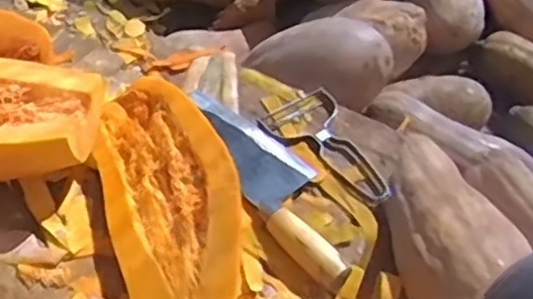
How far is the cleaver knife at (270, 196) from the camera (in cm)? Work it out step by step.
Edge pixels: (197, 90), (340, 285)
Actual span parallel to the image plane ~ 23.7 cm
Span in the image = sqrt((340 - 197)**2 + (285 - 90)**2) = 242 px
Focal length ~ 700 px
Depth = focal length * actual span / span in the image = 700 * 23.7 / 242 = 68.6 cm
